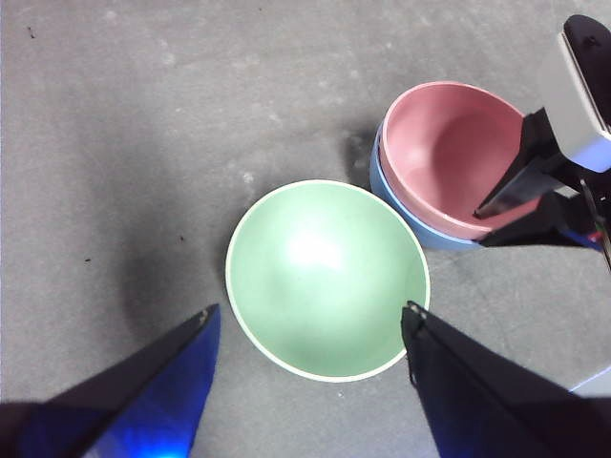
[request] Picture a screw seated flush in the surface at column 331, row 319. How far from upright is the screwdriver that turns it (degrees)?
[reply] 25 deg
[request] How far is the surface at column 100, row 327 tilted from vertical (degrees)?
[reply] 90 deg
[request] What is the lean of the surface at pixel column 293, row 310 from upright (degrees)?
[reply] 64 deg
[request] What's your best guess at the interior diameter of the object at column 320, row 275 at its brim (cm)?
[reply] 13.9 cm
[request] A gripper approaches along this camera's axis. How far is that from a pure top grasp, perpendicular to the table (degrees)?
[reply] 27 deg
